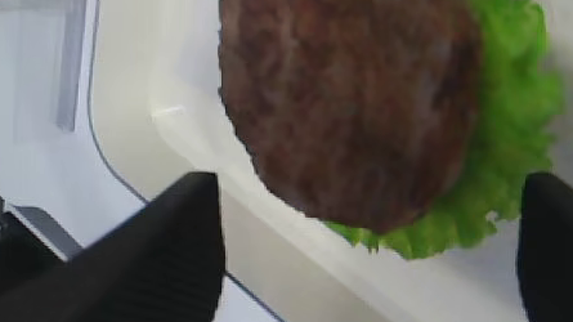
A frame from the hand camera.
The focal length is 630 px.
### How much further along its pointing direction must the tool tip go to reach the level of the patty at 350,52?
5.1 cm.

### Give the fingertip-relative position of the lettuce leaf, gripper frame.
Right by 3.8 cm / up by 0.5 cm / forward by 4.0 cm.

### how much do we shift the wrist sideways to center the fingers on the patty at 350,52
Left by 0.6 cm.

